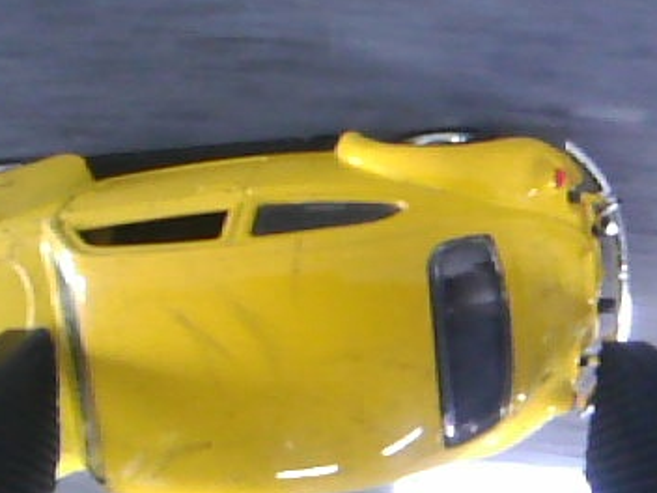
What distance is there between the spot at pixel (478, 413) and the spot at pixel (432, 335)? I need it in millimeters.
About 12 mm.
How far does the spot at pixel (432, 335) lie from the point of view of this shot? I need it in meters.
About 0.113 m.
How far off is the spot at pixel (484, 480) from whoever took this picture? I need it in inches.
About 6.1 in.
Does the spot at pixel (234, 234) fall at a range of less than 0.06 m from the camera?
Nope.
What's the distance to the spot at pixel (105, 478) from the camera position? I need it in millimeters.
About 118 mm.
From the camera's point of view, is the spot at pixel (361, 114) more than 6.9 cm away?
Yep.
